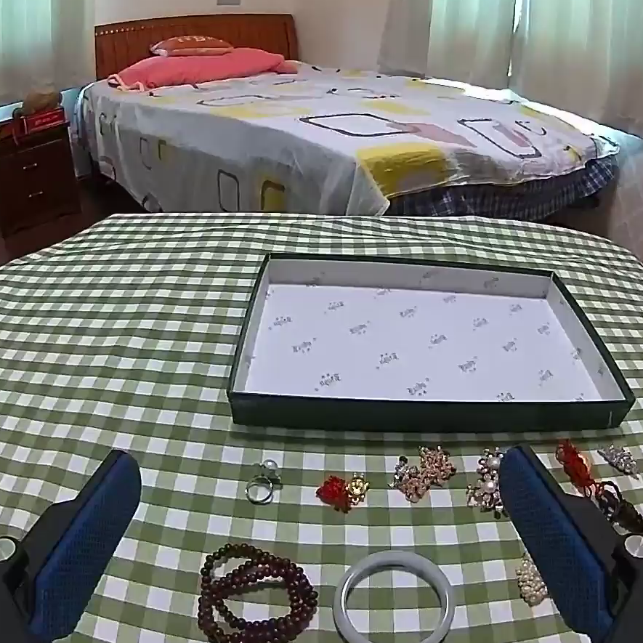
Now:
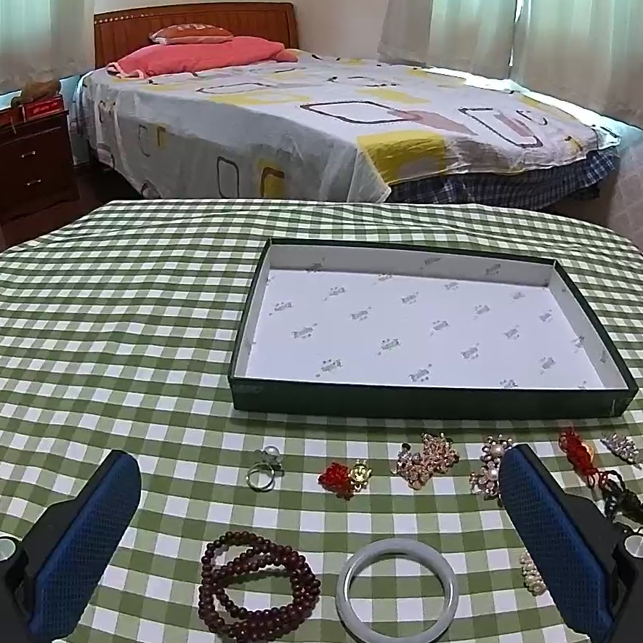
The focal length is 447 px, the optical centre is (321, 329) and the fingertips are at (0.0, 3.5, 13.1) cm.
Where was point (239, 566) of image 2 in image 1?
[238, 578]
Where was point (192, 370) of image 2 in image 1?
[192, 385]
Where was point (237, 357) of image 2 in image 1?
[237, 371]
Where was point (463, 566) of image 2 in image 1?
[460, 577]
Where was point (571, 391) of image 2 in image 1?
[568, 403]
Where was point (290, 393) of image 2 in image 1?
[288, 407]
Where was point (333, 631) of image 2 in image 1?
[330, 641]
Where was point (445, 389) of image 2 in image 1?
[442, 402]
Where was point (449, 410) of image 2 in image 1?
[446, 423]
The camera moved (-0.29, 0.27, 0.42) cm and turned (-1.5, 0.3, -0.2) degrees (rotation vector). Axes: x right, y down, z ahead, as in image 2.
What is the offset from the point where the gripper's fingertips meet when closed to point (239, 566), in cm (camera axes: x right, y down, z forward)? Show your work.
In image 1: (238, 578)
Lens distortion: too large to triangulate
Estimated depth ≈ 22.8 cm
Right of the camera ≈ -4.7 cm
Down from the camera ≈ 13.6 cm
From the fingertips = (right, down, depth) − fingertips = (-4.7, 13.6, 22.8) − (0.0, 3.5, 13.1) = (-4.7, 10.1, 9.7) cm
Would closing now pinch that exact spot? no
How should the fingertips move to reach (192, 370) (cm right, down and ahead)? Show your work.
In image 1: (192, 385)
Lens distortion: small
Without the rotation = (192, 385) rotated by (1.5, -0.3, 0.2) degrees = (190, 373)
Disparity in y = 373 − 370 = 3 px, too small to triangulate
Estimated depth ≈ 35.4 cm
Right of the camera ≈ -10.6 cm
Down from the camera ≈ 3.4 cm
From the fingertips = (right, down, depth) − fingertips = (-10.6, 3.4, 35.4) − (0.0, 3.5, 13.1) = (-10.6, -0.1, 22.3) cm
Would closing now pinch that exact spot? no
